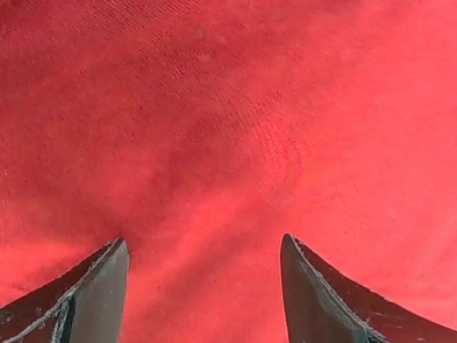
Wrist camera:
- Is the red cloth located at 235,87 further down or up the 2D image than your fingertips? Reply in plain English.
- The red cloth located at 235,87 is further up in the 2D image.
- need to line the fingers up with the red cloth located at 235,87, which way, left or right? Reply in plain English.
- From what I can see, right.
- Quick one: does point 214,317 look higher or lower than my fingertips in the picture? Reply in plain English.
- In the picture, point 214,317 appears lower than the fingertips.
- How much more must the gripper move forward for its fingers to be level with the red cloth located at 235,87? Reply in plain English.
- 3.5 cm from the fingertips.
